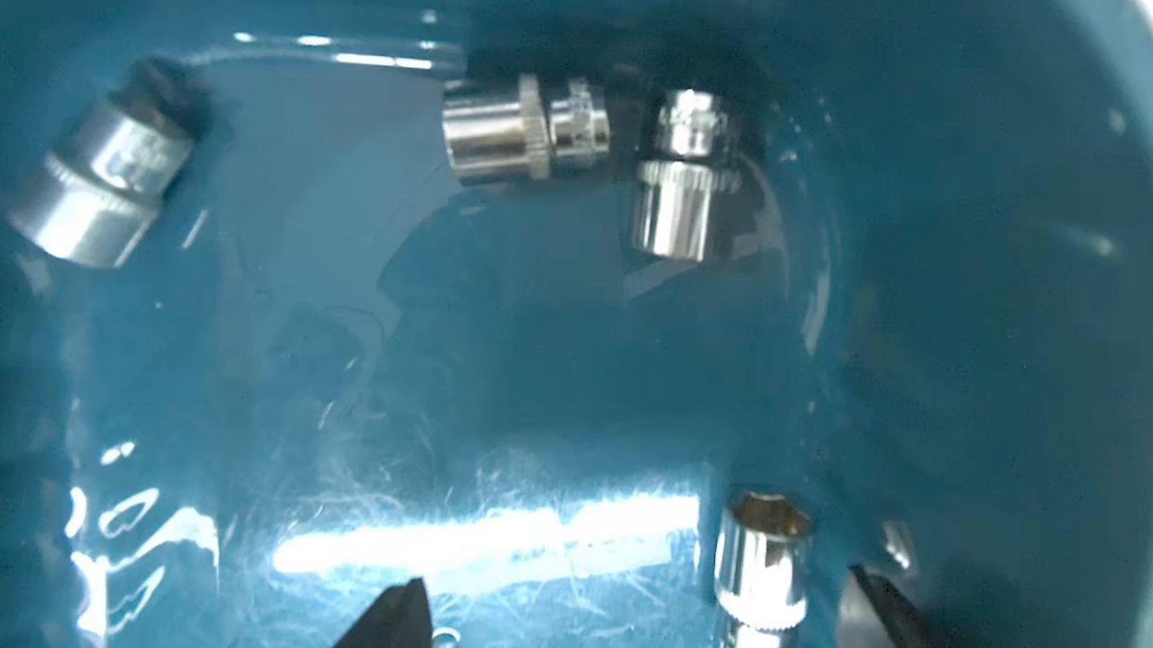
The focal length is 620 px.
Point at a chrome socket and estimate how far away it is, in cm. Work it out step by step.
Position in the image: (763, 530)
Edge pixels: (714, 586), (806, 592)
Size in the image = sqrt((806 - 714)**2 + (592 - 586)**2) = 92 px
True size ~ 1.7 cm
Distance = focal length * true size / size in the image = 620 * 1.7 / 92 = 11.5 cm
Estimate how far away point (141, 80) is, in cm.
9.7
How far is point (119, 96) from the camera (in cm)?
9.5
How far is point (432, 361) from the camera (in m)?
0.115
